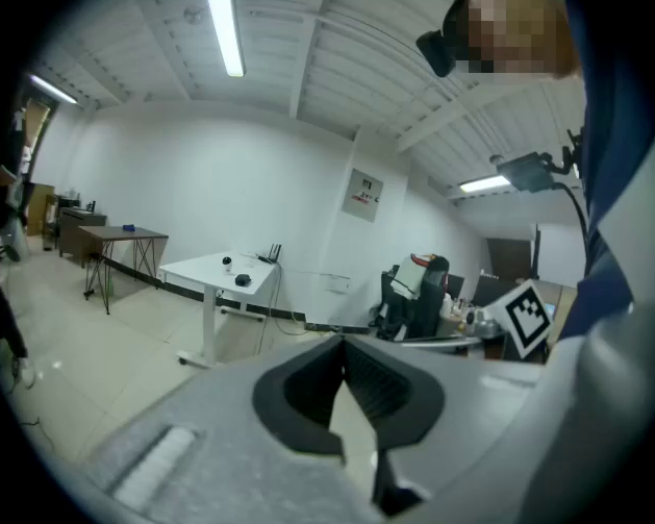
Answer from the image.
(1) Compared with the spot at pixel [278, 135], is the spot at pixel [471, 194] farther from the camera?
Solution: Yes
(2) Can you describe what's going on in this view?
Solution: This is a wide, fisheye view of a white-walled room with a pale tiled floor and lights along the ceiling. A dark gripper is in the foreground above a grey surface, with a white desk, a brown table and an office chair beyond it. Someone in dark blue is close by on the right, and part of another person shows at the left edge.
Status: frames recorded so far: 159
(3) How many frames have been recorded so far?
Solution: So far, 159 frames have been recorded.
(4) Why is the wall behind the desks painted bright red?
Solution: It's not red; the wall is white.
(5) Where along the depth axis is the point near [243, 280], counting from the camera (meters)? Round it.
Solution: 0.8 m
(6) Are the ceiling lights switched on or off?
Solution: Switched on
